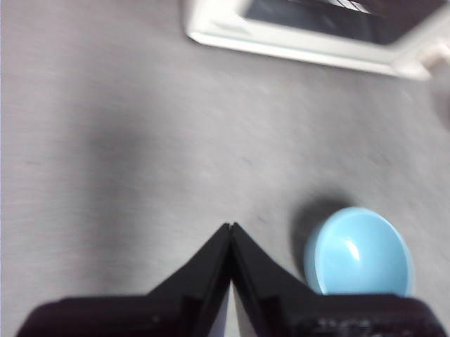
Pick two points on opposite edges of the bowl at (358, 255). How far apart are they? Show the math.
Physical size ≈ 11.6 cm
Edge pixels: (304, 250), (408, 251)
Size in pixels = √((408 − 304)² + (251 − 250)²) = 104 px
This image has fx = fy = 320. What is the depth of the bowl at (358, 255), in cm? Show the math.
Depth = focal length × physical size ÷ size in pixels = 320 × 11.6 ÷ 104 = 35.7 cm
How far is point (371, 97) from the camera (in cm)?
47.7
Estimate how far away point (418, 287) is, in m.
0.41
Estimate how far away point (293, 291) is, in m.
0.08
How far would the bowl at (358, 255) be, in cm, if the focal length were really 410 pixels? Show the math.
Depth = focal length × physical size ÷ size in pixels = 410 × 11.6 ÷ 104 = 45.7 cm
